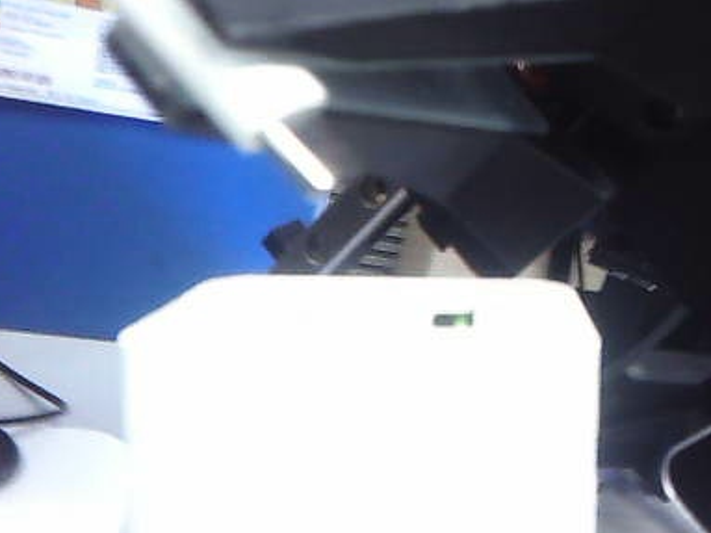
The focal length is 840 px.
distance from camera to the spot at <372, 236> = 0.174 meters.
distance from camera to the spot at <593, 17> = 0.095 meters.
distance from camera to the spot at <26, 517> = 0.628 meters.
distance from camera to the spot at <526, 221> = 0.132 meters.
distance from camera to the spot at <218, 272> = 0.877 meters.
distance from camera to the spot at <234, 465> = 0.077 meters.
